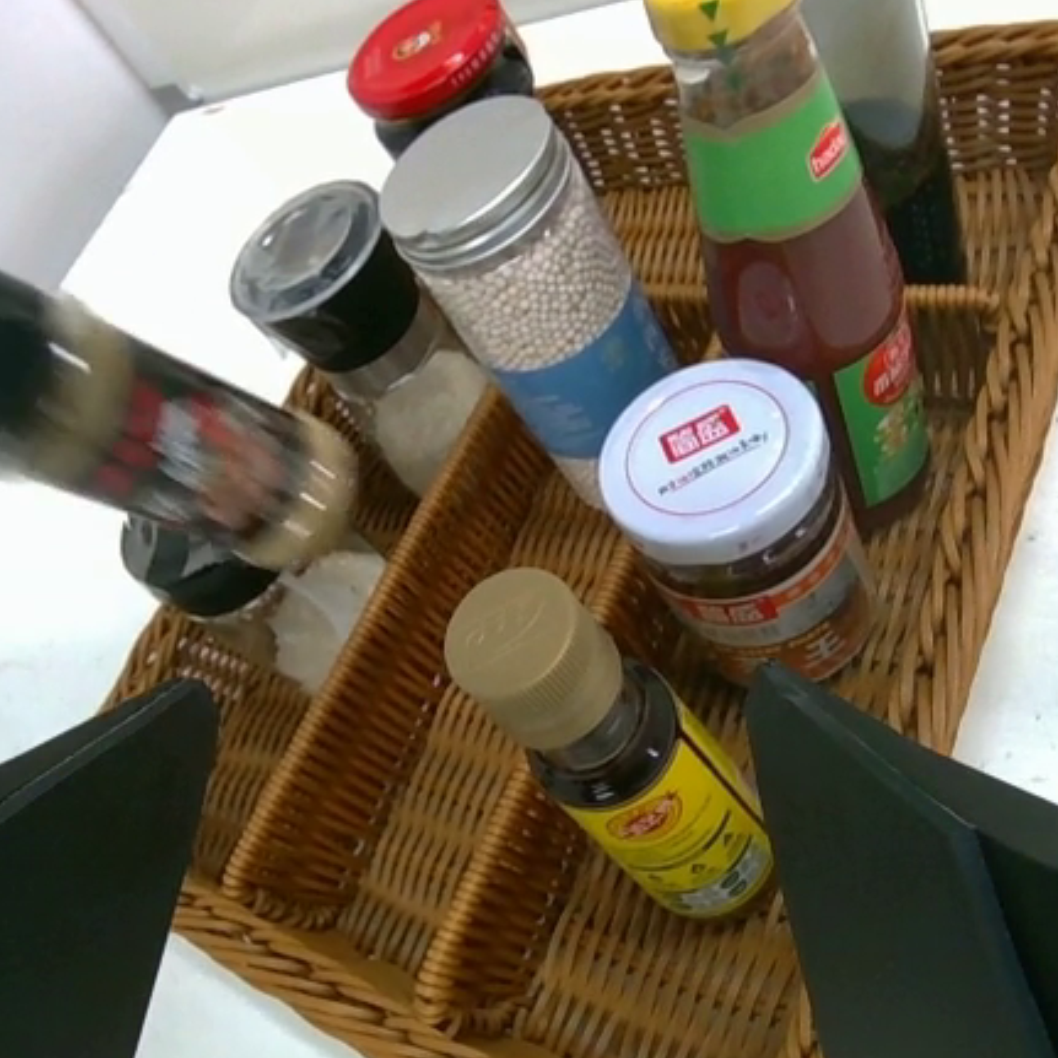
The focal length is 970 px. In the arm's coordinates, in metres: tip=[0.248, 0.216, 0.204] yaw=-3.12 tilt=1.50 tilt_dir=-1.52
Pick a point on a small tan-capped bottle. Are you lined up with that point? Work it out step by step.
Small tan-capped bottle: at (622, 757)
Spot straight below the gripper: (770, 952)
Gap right in the image ≈ -0.001 m
Gap up in the image ≈ 0.016 m
Image right, in the arm's axes = (cos(yaw), sin(yaw)) = (cos(-3.12), sin(-3.12)) = (-1.000, -0.022)
Image up, in the arm's axes = (-sin(yaw), cos(yaw)) = (0.022, -1.000)
Move = gap right * image right + gap up * image up = -0.001 * (-1.000, -0.022) + 0.016 * (0.022, -1.000) = (0.001, -0.016) m
New position = tip + move = (0.248, 0.216) + (0.001, -0.016) = (0.249, 0.200) m
Distance to move = sqrt(0.001^2 + (-0.016)^2) = 0.016 m
Lined up (within 0.02 m)? 0.016 < 0.02, so yes
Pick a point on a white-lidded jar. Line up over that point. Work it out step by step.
White-lidded jar: at (720, 487)
Spot straight below the gripper: (770, 952)
Gap right in the image ≈ 0.027 m (as if seen from straight overhead; perspective puts the point's pixel left of the landing spot)
Gap up in the image ≈ 0.091 m
Image right, in the arm's axes = (cos(yaw), sin(yaw)) = (cos(-3.12), sin(-3.12)) = (-1.000, -0.022)
Image up, in the arm's axes = (-sin(yaw), cos(yaw)) = (0.022, -1.000)
Move = gap right * image right + gap up * image up = 0.027 * (-1.000, -0.022) + 0.091 * (0.022, -1.000) = (-0.025, -0.092) m
New position = tip + move = (0.248, 0.216) + (-0.025, -0.092) = (0.223, 0.124) m
Distance to move = sqrt((-0.025)^2 + (-0.092)^2) = 0.095 m
Lined up before moving (within 0.02 m)? 0.095 >= 0.02, so no
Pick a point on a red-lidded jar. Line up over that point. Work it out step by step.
Red-lidded jar: at (447, 50)
Spot straight below the gripper: (770, 952)
Gap right in the image ≈ -0.032 m
Gap up in the image ≈ 0.287 m
Image right, in the arm's axes = (cos(yaw), sin(yaw)) = (cos(-3.12), sin(-3.12)) = (-1.000, -0.022)
Image up, in the arm's axes = (-sin(yaw), cos(yaw)) = (0.022, -1.000)
Move = gap right * image right + gap up * image up = -0.032 * (-1.000, -0.022) + 0.287 * (0.022, -1.000) = (0.038, -0.286) m
New position = tip + move = (0.248, 0.216) + (0.038, -0.286) = (0.286, -0.070) m
Distance to move = sqrt(0.038^2 + (-0.286)^2) = 0.289 m
Lined up before moving (within 0.02 m)? 0.289 >= 0.02, so no
